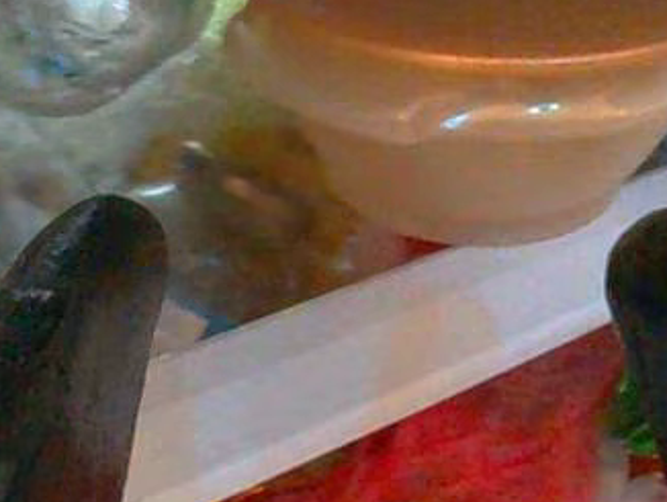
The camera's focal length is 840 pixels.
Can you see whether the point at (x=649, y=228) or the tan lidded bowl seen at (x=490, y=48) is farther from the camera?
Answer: tan lidded bowl seen at (x=490, y=48)
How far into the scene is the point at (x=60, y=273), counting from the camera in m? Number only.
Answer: 0.080
